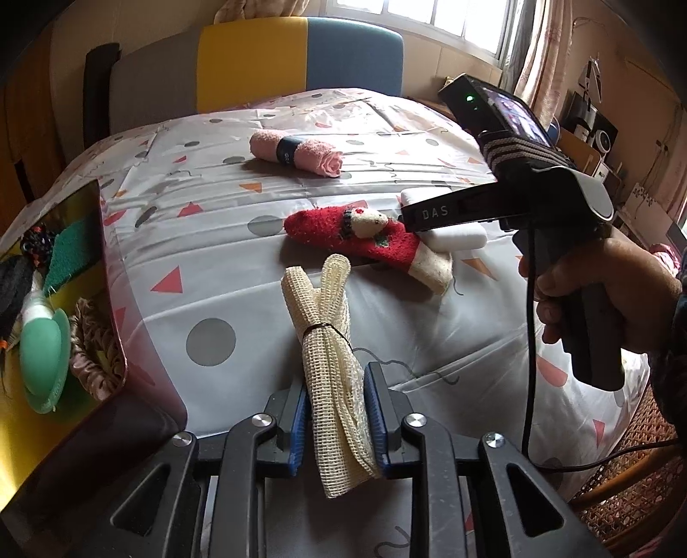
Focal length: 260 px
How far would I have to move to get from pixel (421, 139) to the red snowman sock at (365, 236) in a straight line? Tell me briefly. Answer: About 39.7 cm apart.
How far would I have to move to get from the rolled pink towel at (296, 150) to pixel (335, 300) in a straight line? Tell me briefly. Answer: About 22.8 cm apart.
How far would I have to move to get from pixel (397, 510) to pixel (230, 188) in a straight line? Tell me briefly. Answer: About 30.0 cm apart.
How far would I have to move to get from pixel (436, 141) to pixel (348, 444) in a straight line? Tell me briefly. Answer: About 55.0 cm apart.
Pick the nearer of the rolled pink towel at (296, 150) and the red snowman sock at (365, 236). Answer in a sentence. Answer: That would be the red snowman sock.
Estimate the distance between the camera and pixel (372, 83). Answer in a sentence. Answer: The depth is 71.3 cm.
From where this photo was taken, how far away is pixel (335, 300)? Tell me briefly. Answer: Close to 11.6 cm.
